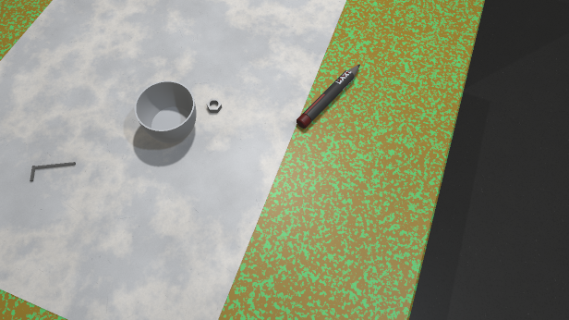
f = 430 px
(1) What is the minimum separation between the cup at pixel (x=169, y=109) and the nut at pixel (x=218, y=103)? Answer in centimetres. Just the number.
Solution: 1.6
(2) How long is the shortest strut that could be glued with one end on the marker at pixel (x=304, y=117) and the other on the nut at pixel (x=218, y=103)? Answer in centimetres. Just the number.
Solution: 7.5
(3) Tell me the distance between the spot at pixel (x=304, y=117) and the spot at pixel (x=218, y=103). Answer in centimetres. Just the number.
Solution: 8.6
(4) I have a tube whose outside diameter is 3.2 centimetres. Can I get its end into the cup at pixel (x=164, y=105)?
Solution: Yes
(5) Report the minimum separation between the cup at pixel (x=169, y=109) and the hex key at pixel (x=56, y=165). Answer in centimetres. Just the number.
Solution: 7.1
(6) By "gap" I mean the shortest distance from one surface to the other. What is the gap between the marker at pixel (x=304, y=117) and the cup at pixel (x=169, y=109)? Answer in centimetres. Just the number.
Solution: 9.6
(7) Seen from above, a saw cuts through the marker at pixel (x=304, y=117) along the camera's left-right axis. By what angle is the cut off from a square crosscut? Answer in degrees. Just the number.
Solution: 36
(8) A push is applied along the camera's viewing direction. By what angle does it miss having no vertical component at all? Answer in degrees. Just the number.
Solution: 65
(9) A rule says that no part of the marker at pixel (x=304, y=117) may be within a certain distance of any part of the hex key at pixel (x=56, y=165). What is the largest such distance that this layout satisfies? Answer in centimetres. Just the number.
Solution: 21.0
